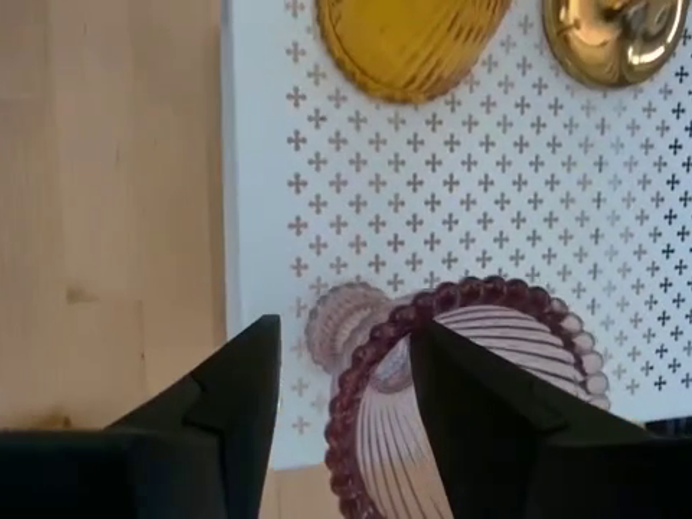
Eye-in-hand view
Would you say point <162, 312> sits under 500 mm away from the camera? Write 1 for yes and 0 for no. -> 1
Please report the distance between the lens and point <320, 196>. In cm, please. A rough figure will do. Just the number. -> 18
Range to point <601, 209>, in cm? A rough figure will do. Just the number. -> 22
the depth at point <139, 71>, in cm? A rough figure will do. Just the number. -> 29
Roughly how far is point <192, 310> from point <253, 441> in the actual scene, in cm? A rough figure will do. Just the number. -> 26
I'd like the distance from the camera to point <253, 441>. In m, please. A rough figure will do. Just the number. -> 0.07
